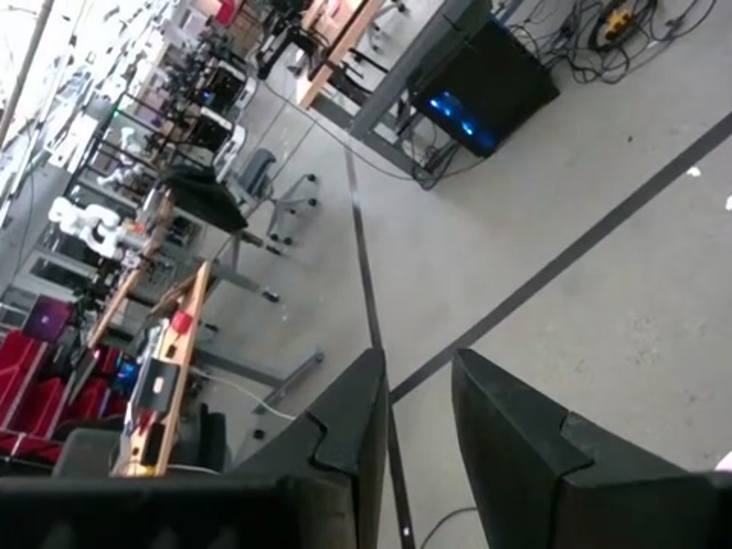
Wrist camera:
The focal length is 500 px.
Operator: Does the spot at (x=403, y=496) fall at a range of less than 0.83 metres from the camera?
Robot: No
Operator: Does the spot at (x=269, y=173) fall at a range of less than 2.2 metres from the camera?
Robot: No
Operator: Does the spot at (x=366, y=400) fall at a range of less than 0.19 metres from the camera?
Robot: Yes
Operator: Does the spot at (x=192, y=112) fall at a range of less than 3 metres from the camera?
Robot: No
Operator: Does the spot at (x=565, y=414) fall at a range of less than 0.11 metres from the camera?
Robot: Yes
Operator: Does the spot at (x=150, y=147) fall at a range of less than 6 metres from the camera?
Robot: Yes
